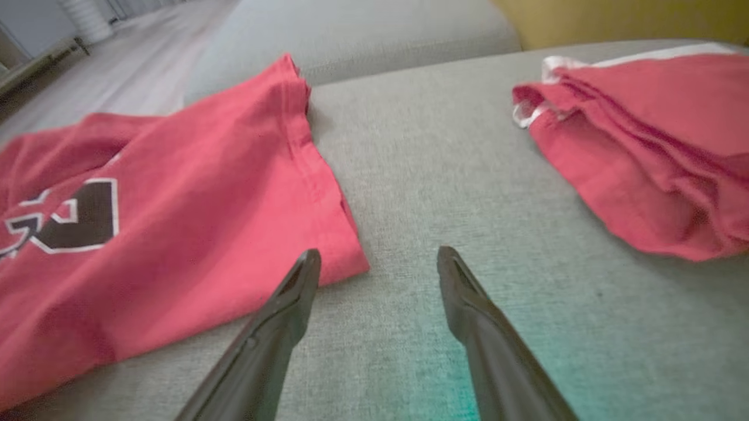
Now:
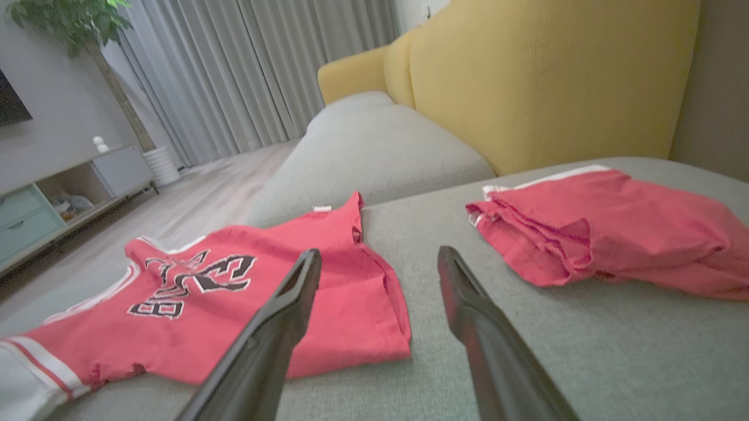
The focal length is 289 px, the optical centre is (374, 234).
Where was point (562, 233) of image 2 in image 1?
[717, 164]
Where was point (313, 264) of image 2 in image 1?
on the gripper
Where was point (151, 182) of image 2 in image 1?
[76, 39]
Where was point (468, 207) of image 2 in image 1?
[516, 91]
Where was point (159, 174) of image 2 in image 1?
[85, 28]
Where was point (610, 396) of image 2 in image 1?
out of view
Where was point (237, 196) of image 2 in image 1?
[185, 59]
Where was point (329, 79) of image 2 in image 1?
out of view
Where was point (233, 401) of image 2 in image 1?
on the gripper
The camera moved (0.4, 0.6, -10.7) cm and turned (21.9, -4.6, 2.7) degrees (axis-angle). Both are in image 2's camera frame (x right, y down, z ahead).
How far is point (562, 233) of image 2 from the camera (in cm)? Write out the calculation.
Same point in image 1: (717, 164)
Lens distortion: too large to triangulate
Estimated depth ~ 19.9 cm
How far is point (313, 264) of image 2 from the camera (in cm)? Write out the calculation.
Same point in image 1: it moves with the camera, so can't triangulate
Estimated depth ~ 10.1 cm
